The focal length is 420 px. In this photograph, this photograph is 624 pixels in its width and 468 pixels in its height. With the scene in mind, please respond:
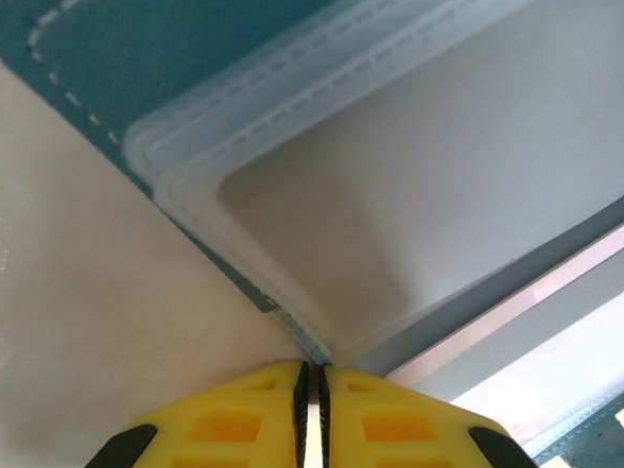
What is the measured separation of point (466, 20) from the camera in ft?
0.231

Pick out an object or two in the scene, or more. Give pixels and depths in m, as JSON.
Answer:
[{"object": "card holder", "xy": [192, 36], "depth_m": 0.057}, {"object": "pocket pages", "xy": [425, 185], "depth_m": 0.080}]

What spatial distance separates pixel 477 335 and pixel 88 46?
9.5 cm

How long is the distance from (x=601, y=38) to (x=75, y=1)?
0.094 metres

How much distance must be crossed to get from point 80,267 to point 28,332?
14mm

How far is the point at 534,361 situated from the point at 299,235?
0.075m

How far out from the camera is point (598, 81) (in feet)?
0.285

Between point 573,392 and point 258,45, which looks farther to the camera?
point 573,392

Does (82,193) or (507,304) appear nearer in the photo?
(82,193)

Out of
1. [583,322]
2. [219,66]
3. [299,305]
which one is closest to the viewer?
[219,66]

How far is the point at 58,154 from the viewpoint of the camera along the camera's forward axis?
6.1 cm

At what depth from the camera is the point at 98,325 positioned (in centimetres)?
7.2

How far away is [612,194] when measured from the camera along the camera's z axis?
0.329ft

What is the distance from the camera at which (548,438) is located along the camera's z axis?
122 mm

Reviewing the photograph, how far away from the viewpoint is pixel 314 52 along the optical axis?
0.064 metres

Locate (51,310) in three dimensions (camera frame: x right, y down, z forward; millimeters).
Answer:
(-43, 13, 68)

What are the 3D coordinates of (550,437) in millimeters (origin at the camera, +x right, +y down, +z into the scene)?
(70, 60, 122)

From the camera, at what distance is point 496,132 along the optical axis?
8.3cm
